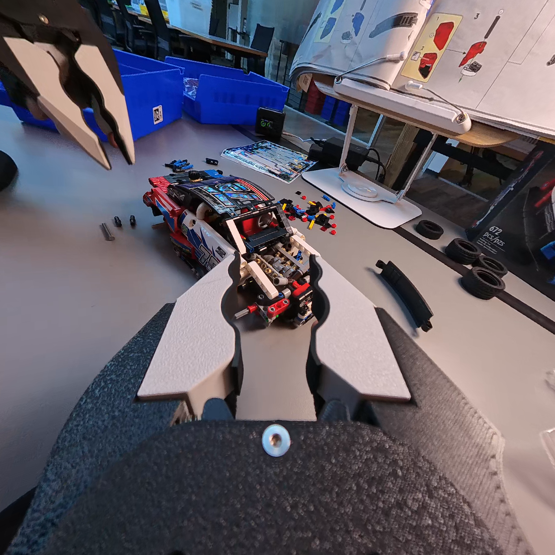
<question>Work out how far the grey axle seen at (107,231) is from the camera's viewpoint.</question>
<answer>25.8 cm</answer>
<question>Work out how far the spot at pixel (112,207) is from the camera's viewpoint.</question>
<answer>29.8 cm</answer>
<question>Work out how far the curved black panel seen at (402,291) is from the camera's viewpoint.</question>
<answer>27.8 cm</answer>
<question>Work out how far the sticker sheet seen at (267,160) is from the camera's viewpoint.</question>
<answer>50.7 cm</answer>
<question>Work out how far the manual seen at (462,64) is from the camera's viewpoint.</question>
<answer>30.4 cm</answer>
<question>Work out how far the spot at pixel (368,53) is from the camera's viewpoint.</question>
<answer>34.0 cm</answer>
